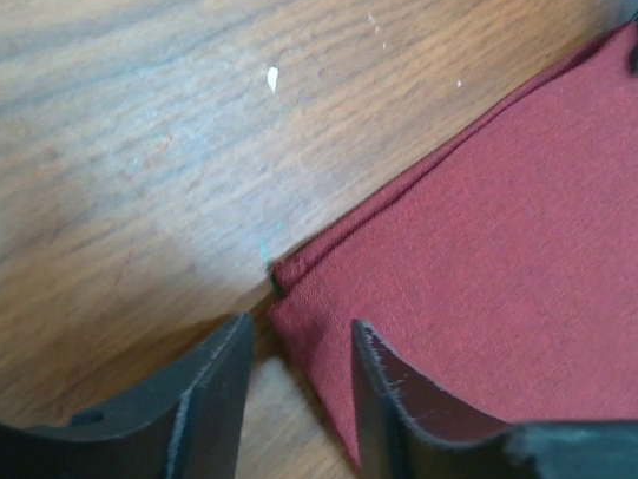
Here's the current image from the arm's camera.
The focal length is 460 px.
* **foreground pick, pixel [109, 2] vs pixel [560, 54]:** Pixel [109, 2]
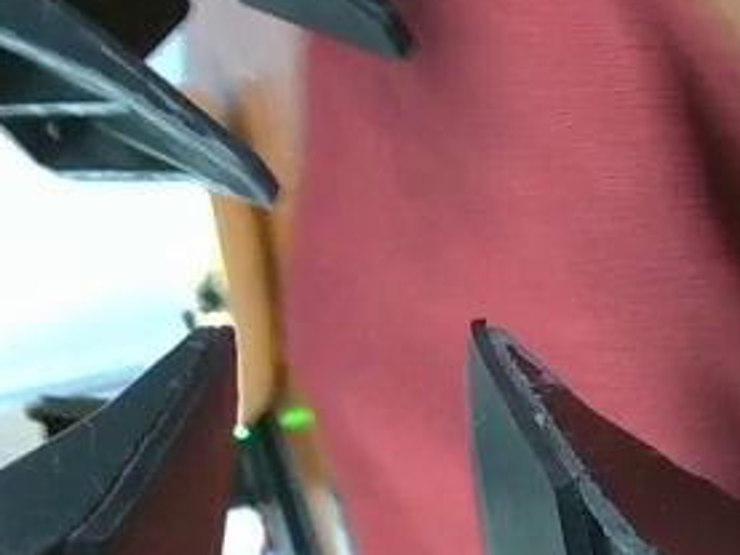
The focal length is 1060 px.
* **foreground pick, pixel [412, 414] vs pixel [607, 398]:** Pixel [607, 398]
